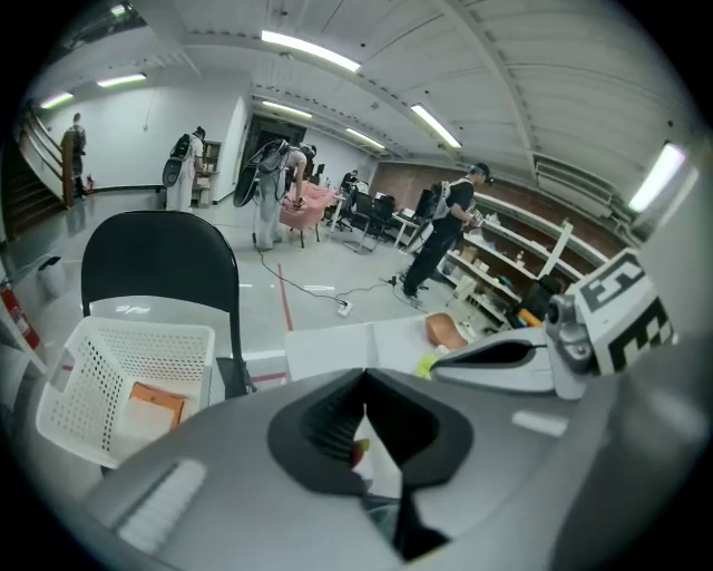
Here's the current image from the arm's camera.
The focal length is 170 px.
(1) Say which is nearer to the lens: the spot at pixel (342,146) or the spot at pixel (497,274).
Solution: The spot at pixel (497,274)
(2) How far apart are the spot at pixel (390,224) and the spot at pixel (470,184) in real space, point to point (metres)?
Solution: 3.15 metres
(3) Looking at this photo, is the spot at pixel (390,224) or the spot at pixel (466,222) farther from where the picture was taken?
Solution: The spot at pixel (390,224)
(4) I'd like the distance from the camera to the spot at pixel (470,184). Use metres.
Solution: 1.37 metres
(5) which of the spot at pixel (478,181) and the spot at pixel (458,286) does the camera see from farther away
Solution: The spot at pixel (458,286)
